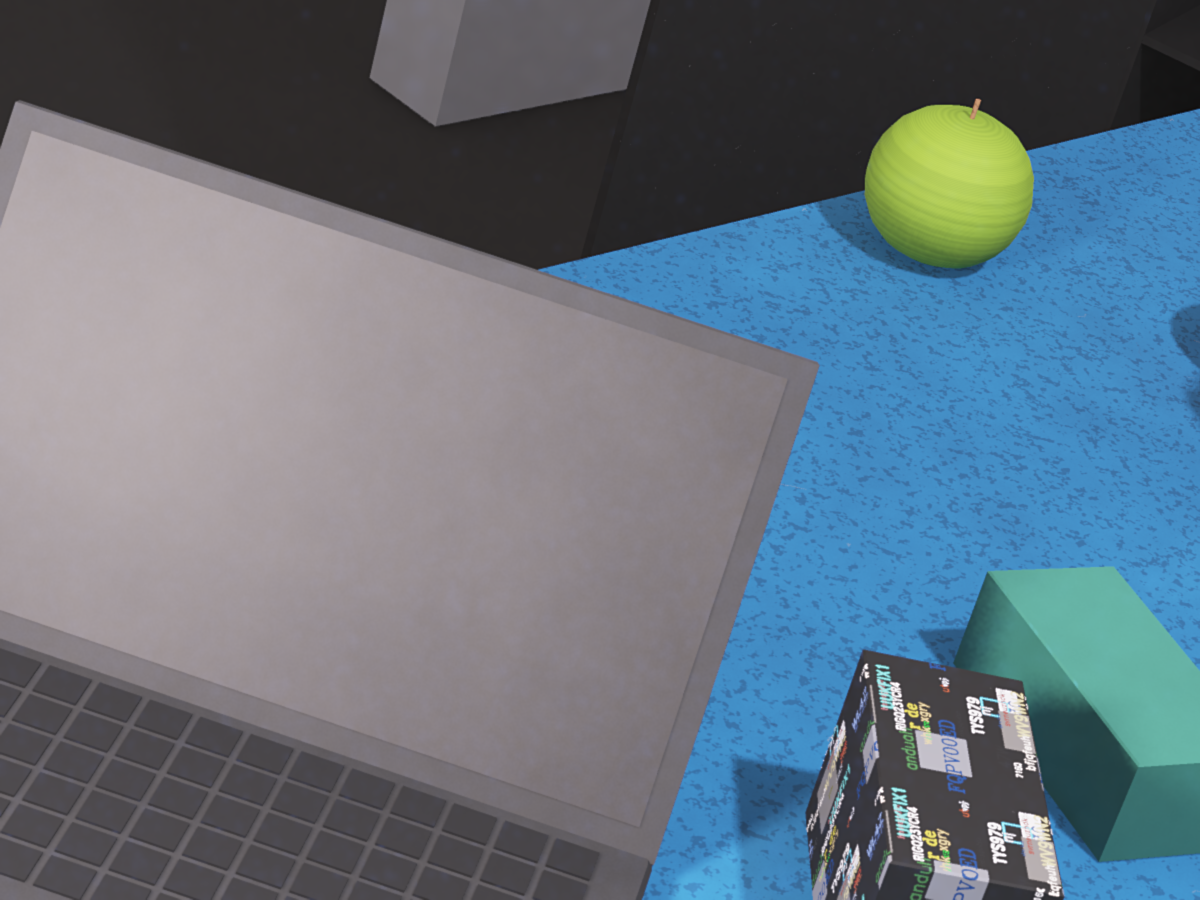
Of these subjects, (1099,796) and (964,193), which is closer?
(1099,796)

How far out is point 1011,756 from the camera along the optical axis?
43.27 inches

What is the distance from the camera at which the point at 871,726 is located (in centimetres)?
109.6

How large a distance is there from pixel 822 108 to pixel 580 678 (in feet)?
4.093

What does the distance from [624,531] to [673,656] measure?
4.7cm

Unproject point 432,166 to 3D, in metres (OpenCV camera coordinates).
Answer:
(-0.184, -0.312, 3.472)

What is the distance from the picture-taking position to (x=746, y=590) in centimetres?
129.2

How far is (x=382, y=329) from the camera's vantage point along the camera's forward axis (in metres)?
1.117

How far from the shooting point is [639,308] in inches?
43.72

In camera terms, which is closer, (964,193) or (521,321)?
(521,321)

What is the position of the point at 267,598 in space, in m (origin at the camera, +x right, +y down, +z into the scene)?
(-0.118, 0.053, 1.119)

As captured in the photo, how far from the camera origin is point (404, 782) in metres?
1.113

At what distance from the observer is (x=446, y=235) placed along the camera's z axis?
3.346 meters

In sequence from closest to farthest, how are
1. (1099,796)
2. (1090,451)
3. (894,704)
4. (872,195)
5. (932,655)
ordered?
(894,704)
(1099,796)
(932,655)
(1090,451)
(872,195)

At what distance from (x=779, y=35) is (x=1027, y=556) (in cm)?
95.0

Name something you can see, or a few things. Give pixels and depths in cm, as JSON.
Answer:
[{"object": "box", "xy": [931, 790], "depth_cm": 107.1}]

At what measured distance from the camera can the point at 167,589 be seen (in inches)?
44.17

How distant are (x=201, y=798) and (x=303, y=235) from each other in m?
0.202
